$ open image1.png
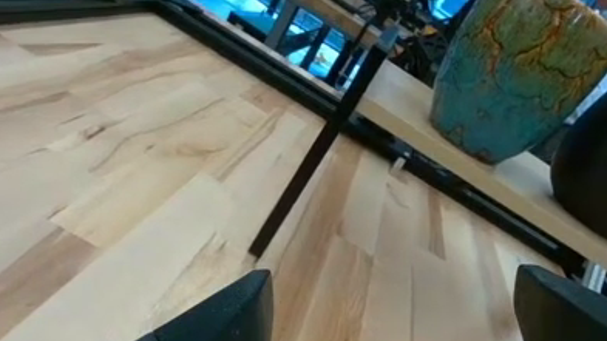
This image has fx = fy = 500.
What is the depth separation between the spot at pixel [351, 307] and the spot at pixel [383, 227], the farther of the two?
15.3 centimetres

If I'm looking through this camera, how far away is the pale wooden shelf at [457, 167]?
34.1 centimetres

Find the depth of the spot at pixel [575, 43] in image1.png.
29.5 centimetres

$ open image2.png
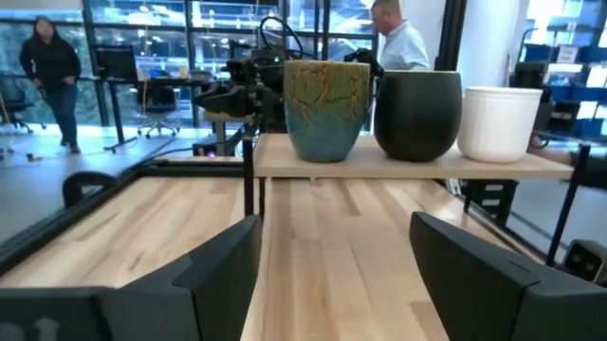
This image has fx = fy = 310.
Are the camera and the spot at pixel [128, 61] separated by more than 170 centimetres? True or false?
True

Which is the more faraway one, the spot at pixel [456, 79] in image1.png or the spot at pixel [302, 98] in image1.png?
The spot at pixel [302, 98] in image1.png

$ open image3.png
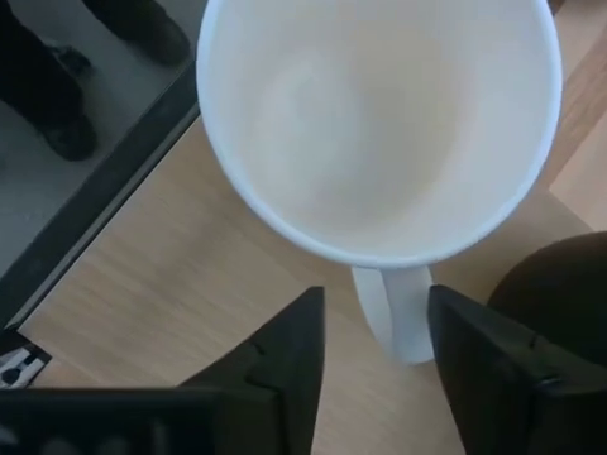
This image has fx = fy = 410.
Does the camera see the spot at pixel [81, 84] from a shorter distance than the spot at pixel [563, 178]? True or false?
False

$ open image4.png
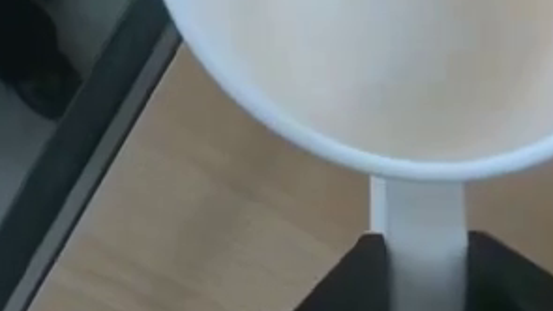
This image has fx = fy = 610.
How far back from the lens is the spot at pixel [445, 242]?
9.4 centimetres

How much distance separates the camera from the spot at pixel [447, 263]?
9.3 centimetres

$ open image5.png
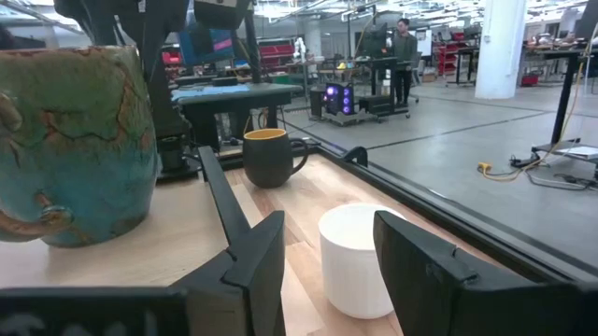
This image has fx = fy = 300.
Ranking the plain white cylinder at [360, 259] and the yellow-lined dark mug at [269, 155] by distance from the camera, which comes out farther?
The yellow-lined dark mug

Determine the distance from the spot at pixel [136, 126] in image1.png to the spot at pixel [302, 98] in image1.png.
33.8 centimetres

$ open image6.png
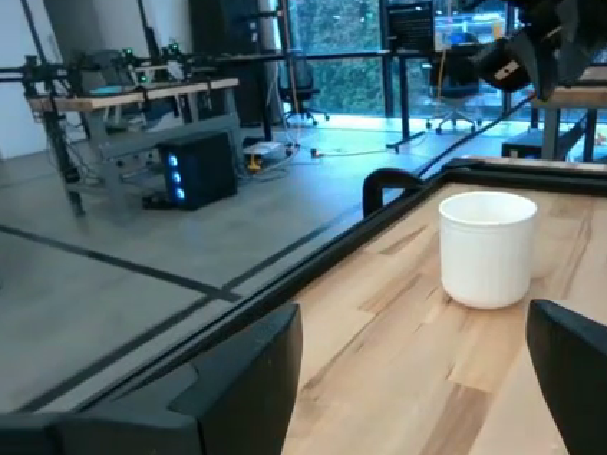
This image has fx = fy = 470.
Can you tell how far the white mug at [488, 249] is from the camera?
37.9 centimetres

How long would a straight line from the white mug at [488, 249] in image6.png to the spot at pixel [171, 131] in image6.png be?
345.5 centimetres

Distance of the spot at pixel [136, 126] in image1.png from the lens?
46.1 centimetres

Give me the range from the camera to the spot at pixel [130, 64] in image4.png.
16.1 centimetres

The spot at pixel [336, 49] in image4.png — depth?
11.6 centimetres

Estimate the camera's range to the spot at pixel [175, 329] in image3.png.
19.2 centimetres

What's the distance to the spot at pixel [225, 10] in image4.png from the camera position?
9.5 centimetres

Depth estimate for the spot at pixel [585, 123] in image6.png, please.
237.0 centimetres

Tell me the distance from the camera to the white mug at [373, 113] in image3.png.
12.5 centimetres

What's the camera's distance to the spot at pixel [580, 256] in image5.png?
173.0 centimetres

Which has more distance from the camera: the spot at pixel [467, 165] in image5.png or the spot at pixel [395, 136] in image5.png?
The spot at pixel [395, 136] in image5.png

